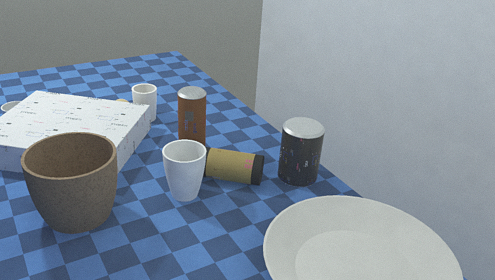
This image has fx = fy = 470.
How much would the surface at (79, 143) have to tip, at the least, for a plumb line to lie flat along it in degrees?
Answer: 2
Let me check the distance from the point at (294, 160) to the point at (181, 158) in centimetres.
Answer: 19.7
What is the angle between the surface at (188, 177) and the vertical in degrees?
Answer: 7
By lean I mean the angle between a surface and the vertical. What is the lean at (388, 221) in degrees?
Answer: 54
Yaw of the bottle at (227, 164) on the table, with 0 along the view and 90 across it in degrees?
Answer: 81
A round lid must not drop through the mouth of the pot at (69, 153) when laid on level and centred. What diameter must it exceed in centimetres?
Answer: 12.4
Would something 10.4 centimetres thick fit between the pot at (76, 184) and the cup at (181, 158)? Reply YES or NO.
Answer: NO
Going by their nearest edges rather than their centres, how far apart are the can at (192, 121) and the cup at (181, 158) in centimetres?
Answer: 7.3
